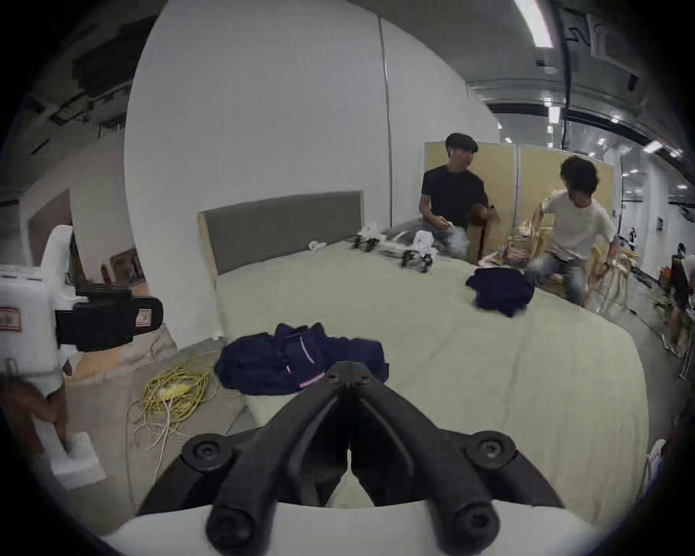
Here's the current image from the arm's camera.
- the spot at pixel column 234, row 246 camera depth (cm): 108.1
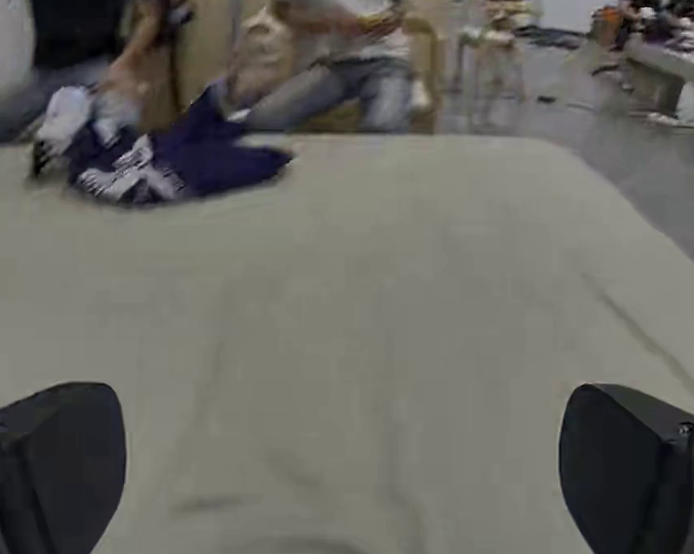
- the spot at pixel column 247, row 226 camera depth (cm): 76.1
